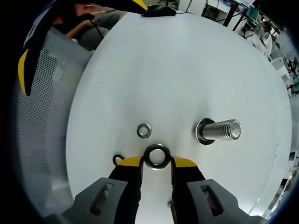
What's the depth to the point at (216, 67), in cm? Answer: Its depth is about 14.6cm.
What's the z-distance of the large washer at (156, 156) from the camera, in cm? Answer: About 12.1cm.
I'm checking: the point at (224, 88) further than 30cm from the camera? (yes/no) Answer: No.
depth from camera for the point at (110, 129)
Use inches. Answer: About 5.1in.
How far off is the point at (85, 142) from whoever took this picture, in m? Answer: I'd estimate 0.126m.
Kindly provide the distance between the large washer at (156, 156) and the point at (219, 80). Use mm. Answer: About 163mm, straight-line.
